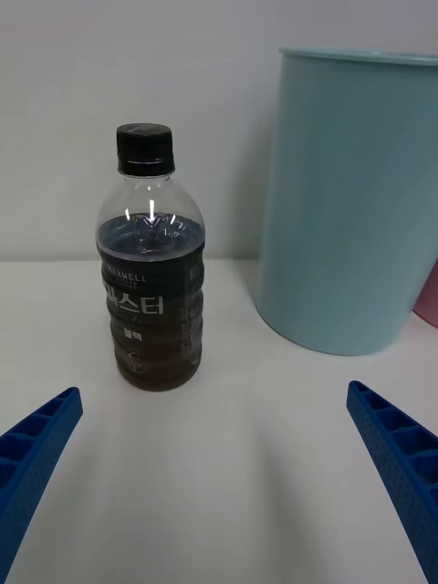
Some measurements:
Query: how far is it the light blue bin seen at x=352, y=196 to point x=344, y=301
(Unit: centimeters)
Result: Around 8.6 cm.
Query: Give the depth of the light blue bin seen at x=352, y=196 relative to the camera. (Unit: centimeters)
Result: 24.4 cm.
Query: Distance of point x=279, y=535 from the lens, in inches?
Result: Depth: 7.5 in.
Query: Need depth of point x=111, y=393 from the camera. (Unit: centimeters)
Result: Its depth is about 26.9 cm.
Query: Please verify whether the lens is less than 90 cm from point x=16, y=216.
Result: yes
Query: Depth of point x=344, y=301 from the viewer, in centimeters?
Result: Estimated at 28.9 cm.
